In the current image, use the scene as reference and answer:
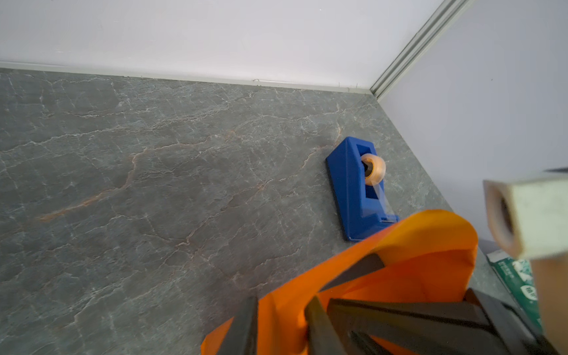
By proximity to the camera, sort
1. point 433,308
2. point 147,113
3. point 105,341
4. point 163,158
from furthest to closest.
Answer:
point 147,113
point 163,158
point 105,341
point 433,308

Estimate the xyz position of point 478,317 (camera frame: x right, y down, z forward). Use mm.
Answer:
(99, 67, 116)

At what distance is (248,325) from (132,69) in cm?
39.6

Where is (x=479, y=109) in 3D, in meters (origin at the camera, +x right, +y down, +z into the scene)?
(0.455, -0.146, 0.540)

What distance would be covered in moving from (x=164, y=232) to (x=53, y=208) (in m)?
0.10

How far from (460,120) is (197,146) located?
2.021 ft

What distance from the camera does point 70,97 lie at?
0.900 ft

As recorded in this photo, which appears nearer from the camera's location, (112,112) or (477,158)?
(112,112)

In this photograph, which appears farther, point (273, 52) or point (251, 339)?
point (273, 52)

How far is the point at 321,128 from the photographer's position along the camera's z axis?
47.4cm

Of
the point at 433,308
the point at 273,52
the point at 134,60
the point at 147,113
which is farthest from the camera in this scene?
the point at 273,52

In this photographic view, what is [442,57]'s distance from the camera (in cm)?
58.3

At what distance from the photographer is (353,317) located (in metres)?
0.13

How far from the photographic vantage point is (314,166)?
0.41 m

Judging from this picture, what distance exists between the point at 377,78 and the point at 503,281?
551 mm

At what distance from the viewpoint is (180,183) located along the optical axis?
0.924 feet

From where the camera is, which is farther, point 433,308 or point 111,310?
point 111,310

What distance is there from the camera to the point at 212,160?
0.32m

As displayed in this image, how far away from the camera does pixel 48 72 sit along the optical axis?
27.8cm

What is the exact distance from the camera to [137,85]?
1.071ft

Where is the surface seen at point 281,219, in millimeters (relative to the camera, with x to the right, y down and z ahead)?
(-4, 57, 321)

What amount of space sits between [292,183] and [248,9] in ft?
0.89

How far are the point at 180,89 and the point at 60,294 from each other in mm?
290
